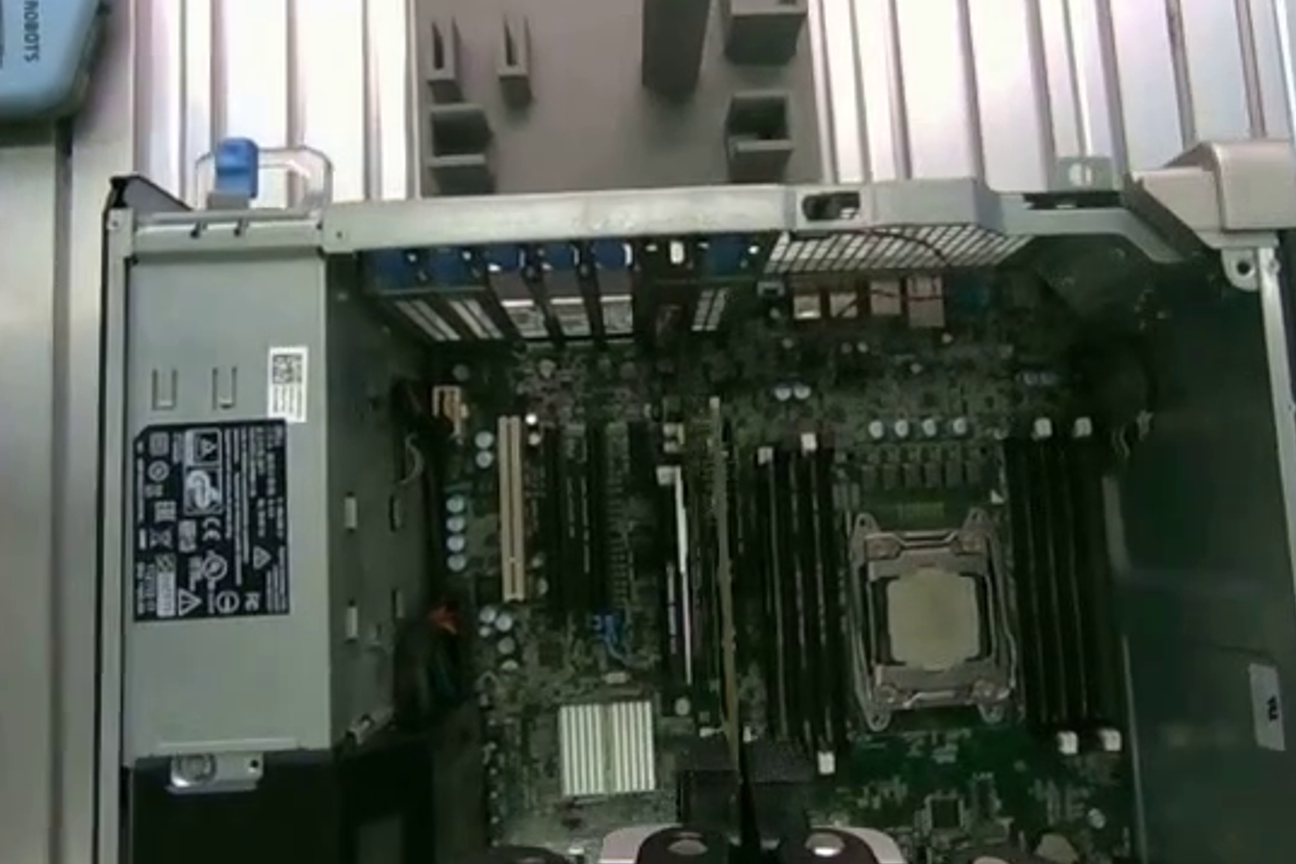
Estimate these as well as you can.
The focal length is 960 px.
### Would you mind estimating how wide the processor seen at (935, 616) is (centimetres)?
4.7 centimetres

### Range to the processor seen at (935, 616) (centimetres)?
45.5 centimetres

